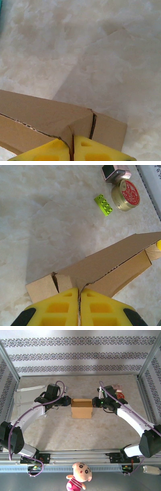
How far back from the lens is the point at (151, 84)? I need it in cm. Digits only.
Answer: 24.3
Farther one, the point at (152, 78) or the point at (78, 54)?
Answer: point at (78, 54)
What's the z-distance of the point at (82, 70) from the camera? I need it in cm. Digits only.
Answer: 29.8
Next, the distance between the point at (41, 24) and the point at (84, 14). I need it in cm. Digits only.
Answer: 11.0
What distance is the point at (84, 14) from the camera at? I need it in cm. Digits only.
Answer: 32.3
